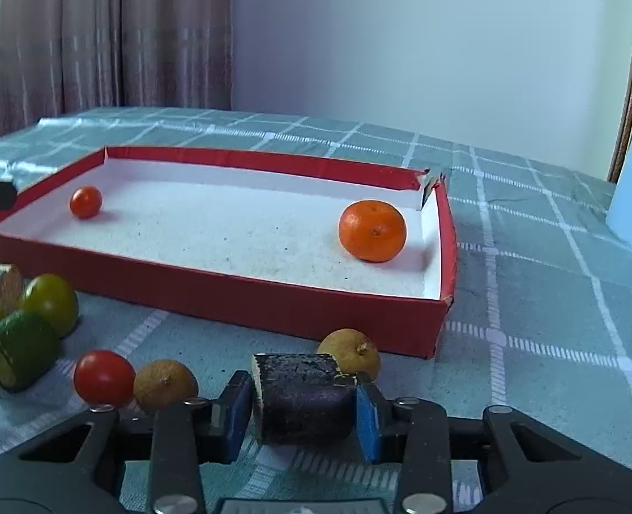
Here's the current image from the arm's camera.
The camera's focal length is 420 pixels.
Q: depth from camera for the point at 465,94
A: approximately 1.034 meters
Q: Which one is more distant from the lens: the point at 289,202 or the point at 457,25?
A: the point at 457,25
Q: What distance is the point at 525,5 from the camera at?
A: approximately 0.839 meters
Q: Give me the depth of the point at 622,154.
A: approximately 0.758 meters
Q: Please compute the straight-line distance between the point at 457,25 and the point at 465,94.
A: approximately 0.194 meters
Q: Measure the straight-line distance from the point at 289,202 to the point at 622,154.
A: approximately 0.844 meters
